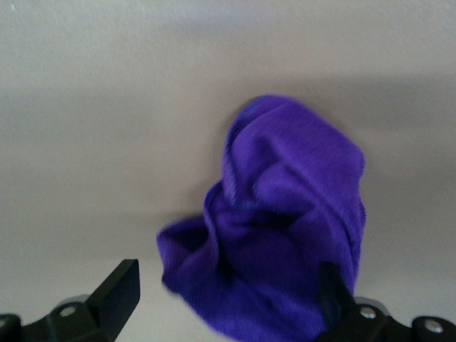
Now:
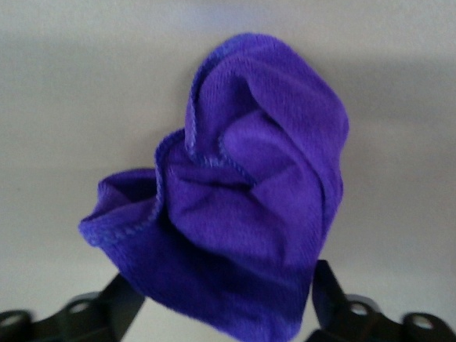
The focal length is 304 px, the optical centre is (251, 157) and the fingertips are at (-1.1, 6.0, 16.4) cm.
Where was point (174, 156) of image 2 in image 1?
[217, 205]
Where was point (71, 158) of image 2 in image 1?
[126, 207]
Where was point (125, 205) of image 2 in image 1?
[191, 256]
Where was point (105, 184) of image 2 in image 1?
[165, 237]
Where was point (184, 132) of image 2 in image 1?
[223, 183]
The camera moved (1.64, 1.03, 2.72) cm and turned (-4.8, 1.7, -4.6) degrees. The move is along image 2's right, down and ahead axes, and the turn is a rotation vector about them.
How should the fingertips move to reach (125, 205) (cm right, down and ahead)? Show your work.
Same point in image 1: (191, 256)
Lens distortion: small
With the camera's turn undone = (191, 256) rotated by (4.8, -1.7, 4.6) degrees = (176, 224)
Disparity in x = 176 - 125 = 51 px
Pixels from centre = 176 - 251 = -75 px
Depth = (focal length * move right - pixels from centre * move ahead) / disparity = (304 * 1.64 - (-75) * 2.72) / 51 = (498.56 - (-204)) / 51 = 702.56 / 51 = 13.8 cm
Right of the camera = (x - centre x) * depth / focal length = (125 - 251) * 13.8 / 304 = -5.7 cm
Down from the camera = (y - centre y) * depth / focal length = (205 - 157) * 13.8 / 304 = 2.2 cm
From the fingertips = (right, down, depth) - fingertips = (-5.7, 2.2, 13.8) - (-1.1, 6.0, 16.4) = (-4.6, -3.8, -2.6) cm
Between the fingers? no
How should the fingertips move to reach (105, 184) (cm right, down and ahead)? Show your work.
Same point in image 1: (165, 237)
Lens distortion: small
With the camera's turn undone = (165, 237) rotated by (4.8, -1.7, 4.6) degrees = (152, 204)
Disparity in x = 152 - 105 = 47 px
Pixels from centre = 152 - 251 = -99 px
Depth = (focal length * move right - pixels from centre * move ahead) / disparity = (304 * 1.64 - (-99) * 2.72) / 47 = (498.56 - (-269.28)) / 47 = 767.84 / 47 = 16.3 cm
Right of the camera = (x - centre x) * depth / focal length = (105 - 251) * 16.3 / 304 = -7.8 cm
Down from the camera = (y - centre y) * depth / focal length = (184 - 157) * 16.3 / 304 = 1.4 cm
From the fingertips = (right, down, depth) - fingertips = (-7.8, 1.4, 16.3) - (-1.1, 6.0, 16.4) = (-6.7, -4.6, -0.1) cm
Between the fingers? no
